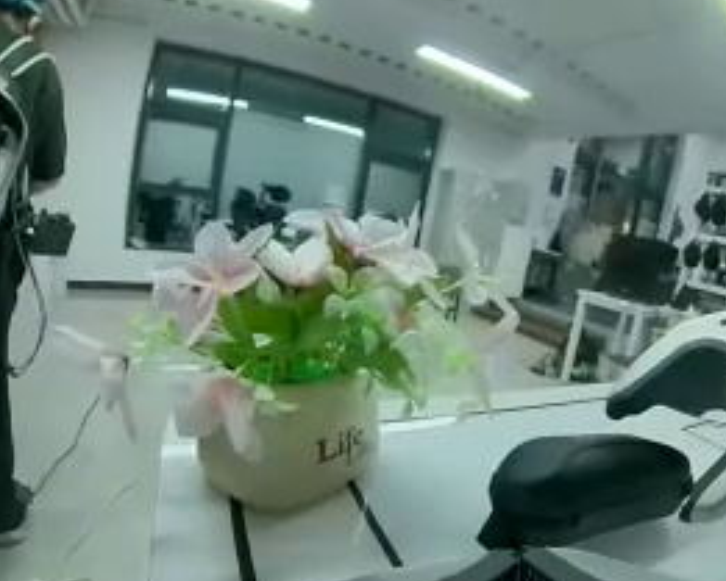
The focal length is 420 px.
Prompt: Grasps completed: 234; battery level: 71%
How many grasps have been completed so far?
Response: 234 grasps

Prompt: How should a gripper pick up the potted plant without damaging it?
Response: Grip the sides of the pot gently and keep it upright, staying clear of the petals and leaves.

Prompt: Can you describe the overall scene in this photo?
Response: A pot of pale pink flowers with green leaves stands on a white surface, with smooth black and white objects to its right. Behind it is a bright room with white walls, ceiling lights and a large dark-framed window. A person in dark clothing is partly visible at the left edge.

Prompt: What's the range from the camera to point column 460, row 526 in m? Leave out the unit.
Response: 0.24

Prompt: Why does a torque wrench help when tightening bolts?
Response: It lets you tighten a bolt to a set torque, so it is neither too loose nor overtightened.

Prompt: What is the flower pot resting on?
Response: A white tabletop

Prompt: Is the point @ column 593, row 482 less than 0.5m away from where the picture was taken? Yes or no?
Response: Yes.

